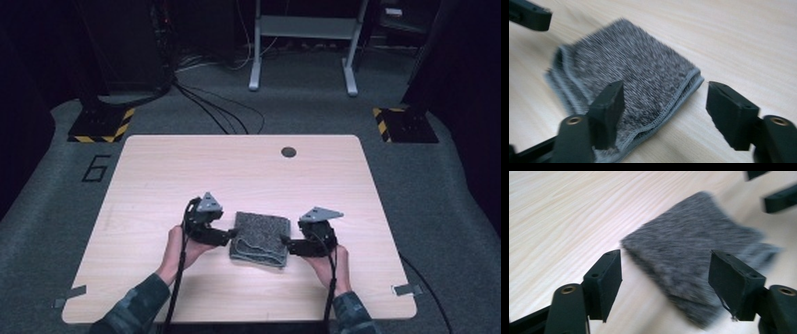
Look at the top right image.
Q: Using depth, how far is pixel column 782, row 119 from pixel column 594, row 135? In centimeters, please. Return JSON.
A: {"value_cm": 8.5}
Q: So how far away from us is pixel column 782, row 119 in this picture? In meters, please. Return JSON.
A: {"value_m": 0.065}
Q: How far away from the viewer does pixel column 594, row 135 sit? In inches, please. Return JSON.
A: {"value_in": 2.7}
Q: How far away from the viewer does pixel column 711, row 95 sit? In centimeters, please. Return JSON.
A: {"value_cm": 9.4}
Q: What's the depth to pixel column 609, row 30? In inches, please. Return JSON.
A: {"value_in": 8.6}
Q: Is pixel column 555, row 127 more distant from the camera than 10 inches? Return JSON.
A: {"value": false}
